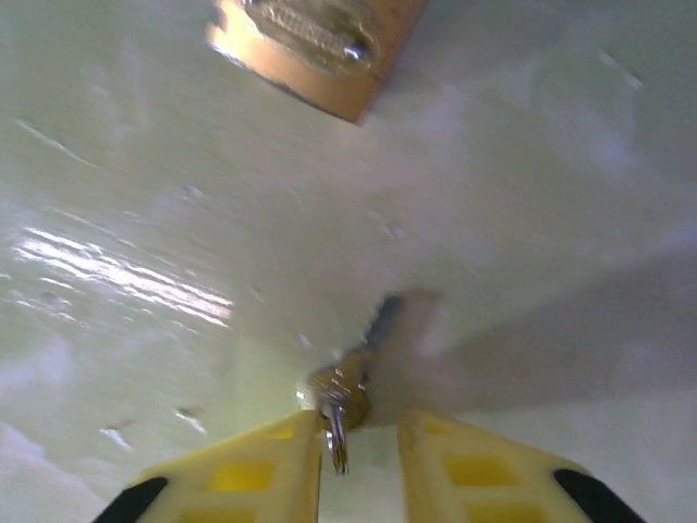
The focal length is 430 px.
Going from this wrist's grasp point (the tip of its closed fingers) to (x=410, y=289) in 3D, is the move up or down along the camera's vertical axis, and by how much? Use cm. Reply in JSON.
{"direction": "up", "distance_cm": 3.1}

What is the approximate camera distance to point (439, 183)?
88mm

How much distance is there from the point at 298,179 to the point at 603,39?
0.07 m

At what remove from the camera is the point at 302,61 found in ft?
0.23

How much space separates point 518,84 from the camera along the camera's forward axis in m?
0.08

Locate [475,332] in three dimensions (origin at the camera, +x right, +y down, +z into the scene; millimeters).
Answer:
(28, 16, 95)

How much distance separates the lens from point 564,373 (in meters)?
0.10

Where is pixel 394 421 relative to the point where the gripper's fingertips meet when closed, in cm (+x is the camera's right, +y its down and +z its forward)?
(0.8, 0.1, 0.6)

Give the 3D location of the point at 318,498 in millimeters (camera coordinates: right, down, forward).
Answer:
(-8, 56, 100)

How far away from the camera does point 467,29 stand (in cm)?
8.1

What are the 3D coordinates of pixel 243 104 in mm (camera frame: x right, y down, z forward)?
(-21, -31, 83)

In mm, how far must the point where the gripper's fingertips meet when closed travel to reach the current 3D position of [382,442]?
11

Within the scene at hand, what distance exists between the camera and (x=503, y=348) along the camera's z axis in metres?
0.10

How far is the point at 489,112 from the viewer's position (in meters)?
0.09

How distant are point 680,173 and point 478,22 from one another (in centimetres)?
5.3

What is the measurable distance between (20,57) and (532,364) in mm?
123

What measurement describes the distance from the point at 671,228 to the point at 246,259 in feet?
0.30

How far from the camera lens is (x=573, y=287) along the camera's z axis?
0.09 meters

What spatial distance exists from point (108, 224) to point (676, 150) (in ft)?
0.39

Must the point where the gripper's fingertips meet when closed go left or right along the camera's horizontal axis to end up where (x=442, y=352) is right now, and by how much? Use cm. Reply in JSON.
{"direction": "right", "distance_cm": 1.9}

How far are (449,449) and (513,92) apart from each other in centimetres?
6.9

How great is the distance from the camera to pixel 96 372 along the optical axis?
0.09 metres
